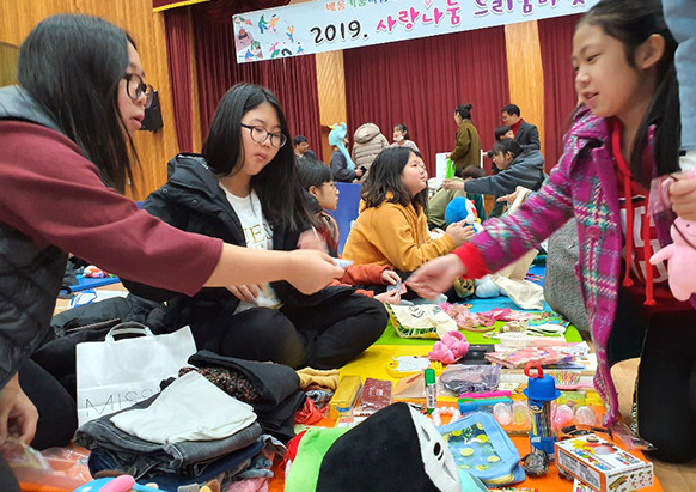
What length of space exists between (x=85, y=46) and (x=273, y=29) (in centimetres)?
535

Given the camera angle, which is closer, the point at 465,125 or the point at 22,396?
the point at 22,396

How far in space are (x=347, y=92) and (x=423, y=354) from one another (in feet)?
27.2

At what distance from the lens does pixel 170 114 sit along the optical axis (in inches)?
277

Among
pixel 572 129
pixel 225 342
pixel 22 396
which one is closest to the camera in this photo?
pixel 22 396

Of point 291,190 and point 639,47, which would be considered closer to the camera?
point 639,47

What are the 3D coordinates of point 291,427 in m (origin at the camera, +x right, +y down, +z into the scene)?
(-0.16, 0.51, 1.76)

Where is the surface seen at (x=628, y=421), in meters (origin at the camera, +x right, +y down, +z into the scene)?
(0.83, 0.52, 1.87)

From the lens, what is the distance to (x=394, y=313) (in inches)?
113

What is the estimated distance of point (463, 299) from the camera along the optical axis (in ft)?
12.2

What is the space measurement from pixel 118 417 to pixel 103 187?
0.76m

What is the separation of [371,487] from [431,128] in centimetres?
944

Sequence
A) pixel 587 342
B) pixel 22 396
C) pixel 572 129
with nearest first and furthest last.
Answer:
pixel 22 396
pixel 572 129
pixel 587 342

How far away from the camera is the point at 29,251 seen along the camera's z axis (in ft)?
3.42

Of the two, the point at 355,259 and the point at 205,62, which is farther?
the point at 205,62

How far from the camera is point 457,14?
553 centimetres

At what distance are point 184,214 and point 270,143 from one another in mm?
392

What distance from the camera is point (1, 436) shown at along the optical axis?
1.16 metres

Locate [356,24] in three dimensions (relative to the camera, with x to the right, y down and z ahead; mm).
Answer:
(82, -2033, 5803)

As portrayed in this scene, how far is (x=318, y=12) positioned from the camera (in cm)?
589

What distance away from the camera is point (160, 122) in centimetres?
697

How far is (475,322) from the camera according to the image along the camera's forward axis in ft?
9.66

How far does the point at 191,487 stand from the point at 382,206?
6.69 feet
